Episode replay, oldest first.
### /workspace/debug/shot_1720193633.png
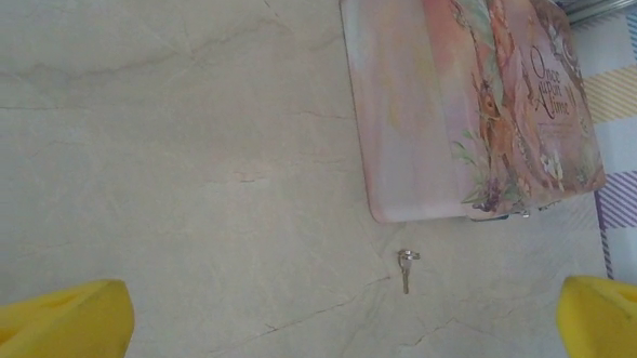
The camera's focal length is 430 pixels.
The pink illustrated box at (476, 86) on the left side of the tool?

no

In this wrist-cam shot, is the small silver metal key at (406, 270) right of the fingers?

yes

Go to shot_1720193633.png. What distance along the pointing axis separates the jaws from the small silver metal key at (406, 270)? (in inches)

6.6

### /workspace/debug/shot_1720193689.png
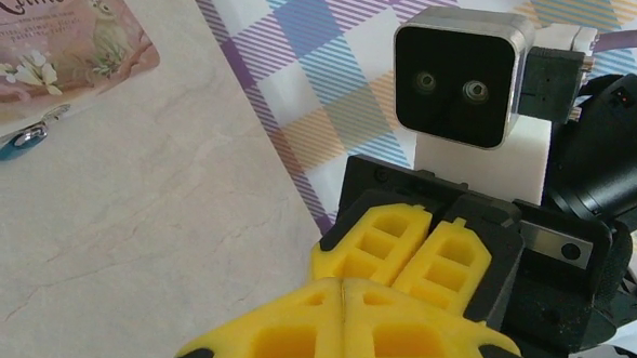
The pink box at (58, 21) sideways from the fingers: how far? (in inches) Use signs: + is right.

-7.9

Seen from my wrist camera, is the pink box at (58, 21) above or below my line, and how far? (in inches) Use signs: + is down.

-0.7

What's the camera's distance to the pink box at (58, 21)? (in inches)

11.8

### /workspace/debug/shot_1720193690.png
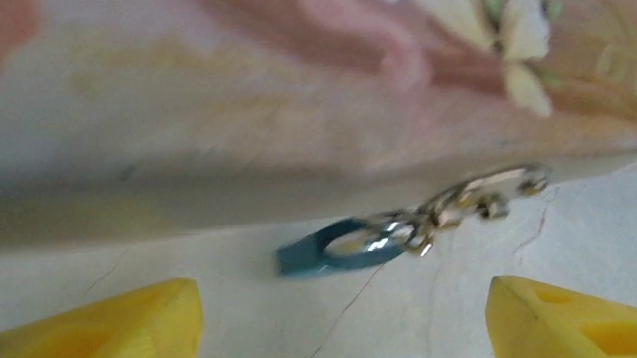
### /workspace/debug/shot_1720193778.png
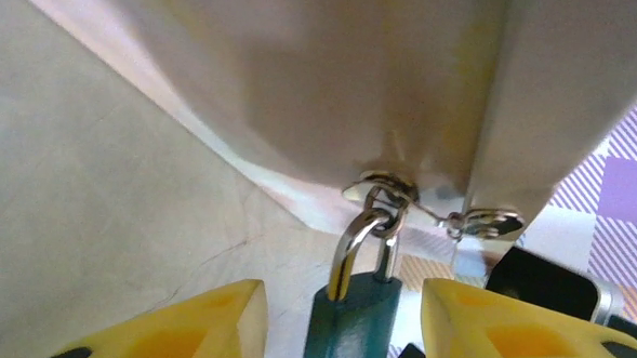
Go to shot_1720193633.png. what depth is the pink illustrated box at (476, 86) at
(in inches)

9.9

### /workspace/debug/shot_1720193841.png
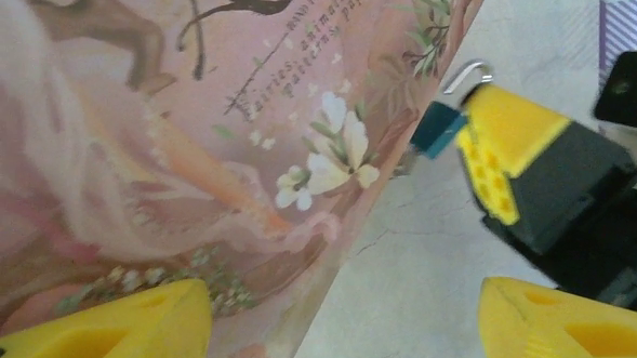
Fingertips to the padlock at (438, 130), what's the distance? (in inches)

4.6

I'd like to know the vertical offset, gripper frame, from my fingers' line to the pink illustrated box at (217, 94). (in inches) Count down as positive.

-1.5

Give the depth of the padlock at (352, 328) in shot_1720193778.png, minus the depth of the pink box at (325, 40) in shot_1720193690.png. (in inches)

1.7

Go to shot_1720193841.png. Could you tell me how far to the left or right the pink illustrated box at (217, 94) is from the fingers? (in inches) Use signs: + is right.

-1.1

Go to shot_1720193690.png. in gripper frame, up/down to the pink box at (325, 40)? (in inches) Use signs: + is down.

-2.4

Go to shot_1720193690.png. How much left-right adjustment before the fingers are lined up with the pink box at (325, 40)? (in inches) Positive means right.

-0.1

